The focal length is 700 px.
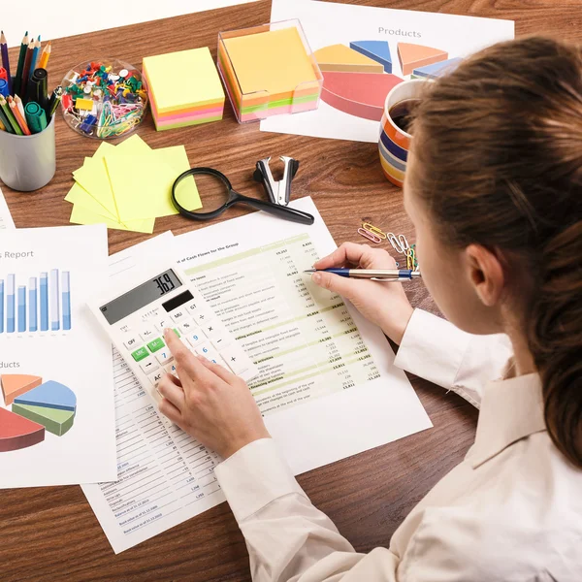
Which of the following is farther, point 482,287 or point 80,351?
point 80,351

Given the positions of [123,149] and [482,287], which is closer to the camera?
[482,287]

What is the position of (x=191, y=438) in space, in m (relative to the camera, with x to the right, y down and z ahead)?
(-0.12, 0.18, 0.83)

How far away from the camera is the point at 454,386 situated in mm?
898

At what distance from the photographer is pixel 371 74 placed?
3.71 ft

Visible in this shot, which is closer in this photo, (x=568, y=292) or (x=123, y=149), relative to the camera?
(x=568, y=292)

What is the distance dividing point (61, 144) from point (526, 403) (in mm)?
714

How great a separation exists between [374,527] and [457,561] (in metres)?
0.21

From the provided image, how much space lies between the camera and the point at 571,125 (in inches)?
21.3

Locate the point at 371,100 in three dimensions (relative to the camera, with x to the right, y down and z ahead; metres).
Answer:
(0.13, -0.30, 1.10)

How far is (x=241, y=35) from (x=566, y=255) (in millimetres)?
705

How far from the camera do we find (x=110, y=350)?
86cm

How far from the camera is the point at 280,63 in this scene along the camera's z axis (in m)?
1.05

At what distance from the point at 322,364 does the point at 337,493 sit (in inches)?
6.4

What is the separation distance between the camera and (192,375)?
0.84 metres

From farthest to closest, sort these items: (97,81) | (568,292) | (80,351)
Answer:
(97,81) → (80,351) → (568,292)

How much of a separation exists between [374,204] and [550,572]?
576 millimetres

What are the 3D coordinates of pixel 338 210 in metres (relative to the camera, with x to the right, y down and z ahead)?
(0.07, -0.12, 1.02)

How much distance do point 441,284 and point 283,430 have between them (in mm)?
278

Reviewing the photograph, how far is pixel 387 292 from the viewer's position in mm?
936

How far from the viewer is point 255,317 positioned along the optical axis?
91 centimetres

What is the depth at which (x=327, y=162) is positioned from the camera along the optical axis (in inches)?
41.4

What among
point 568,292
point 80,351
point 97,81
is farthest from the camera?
point 97,81
